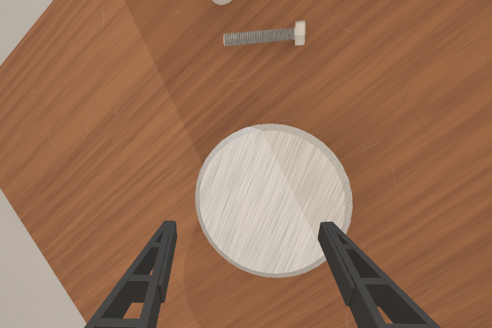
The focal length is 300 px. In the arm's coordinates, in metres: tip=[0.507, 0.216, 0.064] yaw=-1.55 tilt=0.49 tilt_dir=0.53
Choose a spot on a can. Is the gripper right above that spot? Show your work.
Can: pixel (271, 199)
Where the gripper would land: (261, 206)
Offset right in the image ~ 0.005 m
Offset up in the image ~ 0.005 m
Image right, in the arm's axes = (cos(yaw), sin(yaw)) = (cos(-1.55), sin(-1.55)) = (0.021, -1.000)
Image up, in the arm's axes = (-sin(yaw), cos(yaw)) = (1.000, 0.021)
Move = offset right * image right + offset up * image up = 0.005 * (0.021, -1.000) + 0.005 * (1.000, 0.021) = (0.005, -0.005) m
Goal = tip + move = (0.507, 0.216) + (0.005, -0.005) = (0.512, 0.211) m
Length of the move = sqrt(0.005**2 + (-0.005)**2) = 0.007 m
Lined up (within 0.02 m)? 0.007 < 0.02, so yes
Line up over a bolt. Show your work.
Bolt: pixel (267, 35)
Where the gripper would land: (261, 206)
Offset right in the image ~ -0.001 m
Offset up in the image ~ 0.100 m
Image right, in the arm's axes = (cos(yaw), sin(yaw)) = (cos(-1.55), sin(-1.55)) = (0.021, -1.000)
Image up, in the arm's axes = (-sin(yaw), cos(yaw)) = (1.000, 0.021)
Move = offset right * image right + offset up * image up = -0.001 * (0.021, -1.000) + 0.100 * (1.000, 0.021) = (0.100, 0.003) m
Goal = tip + move = (0.507, 0.216) + (0.100, 0.003) = (0.607, 0.219) m
Length of the move = sqrt(0.100**2 + 0.003**2) = 0.100 m
Lined up before the move (within 0.02 m)? 0.100 >= 0.02, so no
